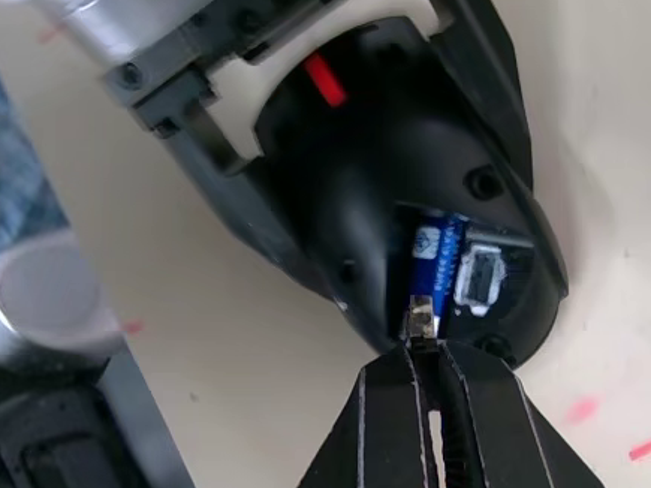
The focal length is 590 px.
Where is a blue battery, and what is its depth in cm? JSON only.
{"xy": [437, 240], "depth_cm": 14.7}
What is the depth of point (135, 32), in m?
0.118
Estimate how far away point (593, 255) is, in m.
0.165
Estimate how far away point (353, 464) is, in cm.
6.8
